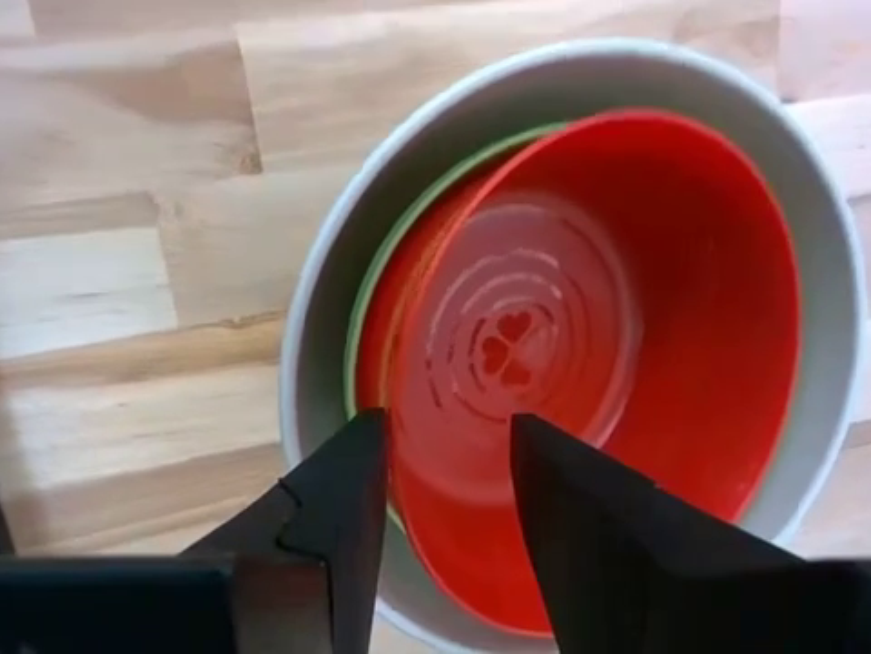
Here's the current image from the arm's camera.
Lateral offset direction of the whitish-grey plastic bowl at (x=819, y=217) relative to the TCP: left or right?
Answer:
Right.
Estimate the camera's range to the whitish-grey plastic bowl at (x=819, y=217).
Answer:
16.4 cm.
For alignment with the small round red plastic bowl at (x=592, y=346), what lateral step should the arm take?
Answer:
5.0 cm right.
How far past the fingertips, in the pointing direction, is the small round red plastic bowl at (x=592, y=346)?
Answer:
7.4 cm.
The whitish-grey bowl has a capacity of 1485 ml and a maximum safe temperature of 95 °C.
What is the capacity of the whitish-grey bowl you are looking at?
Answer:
Its capacity is 1485 ml.
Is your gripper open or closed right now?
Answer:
My gripper is open, with a gap between its two fingers.
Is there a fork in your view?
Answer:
No, there isn't one.
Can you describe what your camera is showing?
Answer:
My black gripper fingers are over a stack of nested bowls, with a red one on top and a whitish-grey one on the outside, resting on a light wooden surface.
